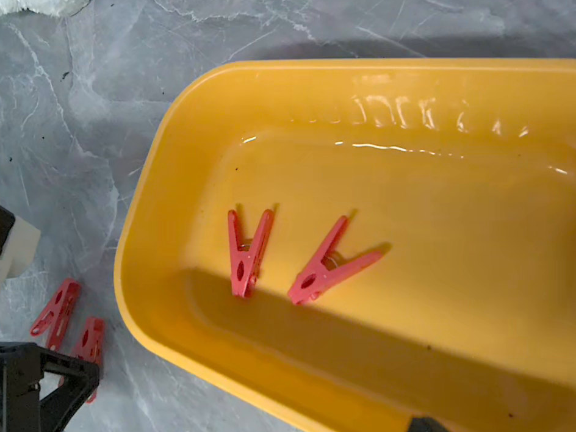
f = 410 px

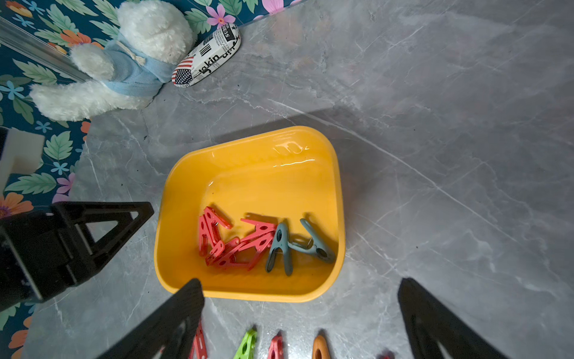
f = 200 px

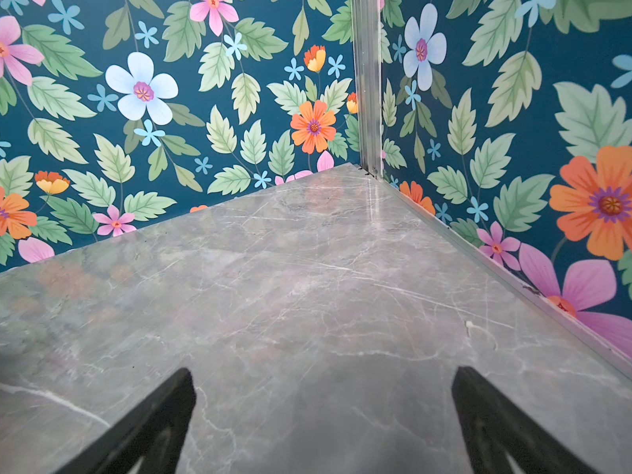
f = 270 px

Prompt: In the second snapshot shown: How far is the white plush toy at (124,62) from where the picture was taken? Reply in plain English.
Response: It's roughly 36.1 centimeters from the lens.

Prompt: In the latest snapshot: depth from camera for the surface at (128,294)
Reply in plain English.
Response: Its depth is about 31.7 centimeters.

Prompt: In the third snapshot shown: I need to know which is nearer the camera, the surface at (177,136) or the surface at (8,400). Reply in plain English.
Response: The surface at (8,400) is nearer.

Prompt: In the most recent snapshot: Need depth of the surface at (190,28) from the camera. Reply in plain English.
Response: It's 36.0 centimeters away.

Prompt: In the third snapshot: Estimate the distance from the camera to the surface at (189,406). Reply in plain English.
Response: Estimated at 10.0 centimeters.

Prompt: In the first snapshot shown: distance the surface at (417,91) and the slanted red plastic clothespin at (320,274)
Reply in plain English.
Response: Looks like 10.4 centimeters.

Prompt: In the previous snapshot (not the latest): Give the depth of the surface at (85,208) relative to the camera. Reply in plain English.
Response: Its depth is about 17.9 centimeters.

